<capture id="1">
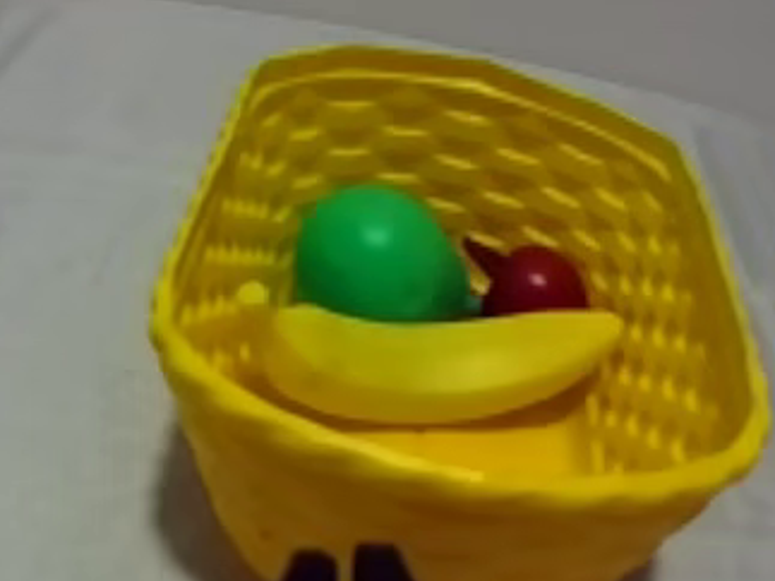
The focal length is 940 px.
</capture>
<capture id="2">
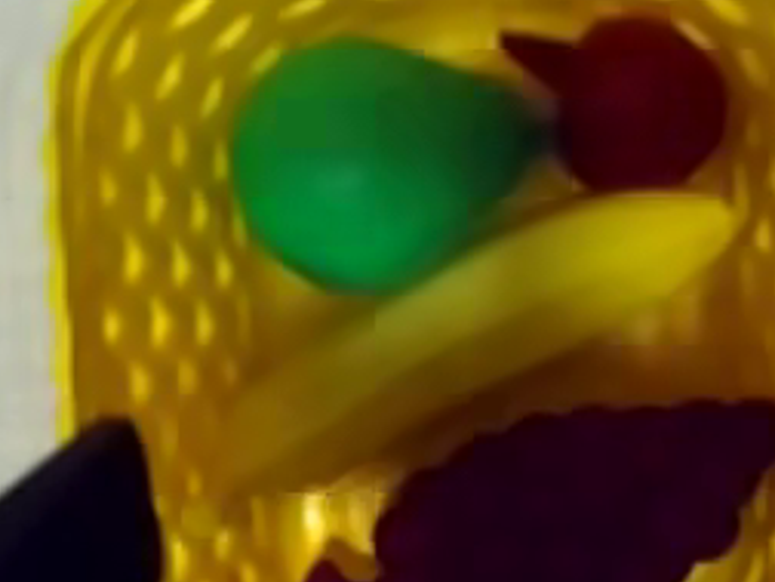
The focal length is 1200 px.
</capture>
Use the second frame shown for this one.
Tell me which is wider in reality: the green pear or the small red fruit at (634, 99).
the green pear
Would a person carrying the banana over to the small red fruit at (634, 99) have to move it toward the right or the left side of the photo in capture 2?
right
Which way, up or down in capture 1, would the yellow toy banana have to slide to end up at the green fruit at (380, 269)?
up
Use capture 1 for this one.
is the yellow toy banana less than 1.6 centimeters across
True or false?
false
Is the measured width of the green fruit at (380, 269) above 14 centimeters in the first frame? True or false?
false
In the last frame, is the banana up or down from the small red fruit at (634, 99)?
down
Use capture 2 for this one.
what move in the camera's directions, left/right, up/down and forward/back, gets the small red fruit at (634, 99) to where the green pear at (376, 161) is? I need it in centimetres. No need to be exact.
6 centimeters left; 2 centimeters down; 2 centimeters back
